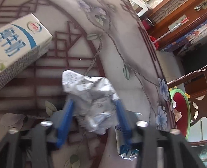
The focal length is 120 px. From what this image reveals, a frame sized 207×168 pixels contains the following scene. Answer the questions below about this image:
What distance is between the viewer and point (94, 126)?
0.382 ft

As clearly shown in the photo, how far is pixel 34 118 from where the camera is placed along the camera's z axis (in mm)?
116

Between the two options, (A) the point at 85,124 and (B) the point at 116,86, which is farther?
(B) the point at 116,86

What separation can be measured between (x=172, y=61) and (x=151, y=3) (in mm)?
1517

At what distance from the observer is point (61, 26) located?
175 mm

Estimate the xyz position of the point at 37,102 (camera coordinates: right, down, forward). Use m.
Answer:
(-0.080, 0.025, 0.124)

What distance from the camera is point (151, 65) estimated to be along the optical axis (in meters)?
0.297

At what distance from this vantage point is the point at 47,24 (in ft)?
0.524

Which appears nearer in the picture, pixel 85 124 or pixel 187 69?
pixel 85 124

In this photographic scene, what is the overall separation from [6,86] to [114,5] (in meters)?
0.367

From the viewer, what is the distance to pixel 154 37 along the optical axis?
2067 millimetres

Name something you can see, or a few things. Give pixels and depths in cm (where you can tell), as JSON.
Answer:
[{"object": "white milk carton", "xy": [5, 54], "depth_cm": 8.2}, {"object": "crumpled grey-white paper ball", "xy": [93, 95], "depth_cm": 11.7}, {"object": "blue-white wrapper", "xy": [126, 150]}, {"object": "patterned table", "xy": [133, 52], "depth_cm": 26.3}]

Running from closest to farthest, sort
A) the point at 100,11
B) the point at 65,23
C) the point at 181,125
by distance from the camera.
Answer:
the point at 65,23 → the point at 100,11 → the point at 181,125

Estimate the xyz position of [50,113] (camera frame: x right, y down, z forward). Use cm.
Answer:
(-6.4, 3.8, 12.9)

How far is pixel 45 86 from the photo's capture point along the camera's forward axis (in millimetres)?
135

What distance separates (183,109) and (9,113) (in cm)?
63.9

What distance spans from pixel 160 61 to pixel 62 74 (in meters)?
2.299

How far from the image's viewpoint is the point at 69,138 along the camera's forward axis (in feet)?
0.435
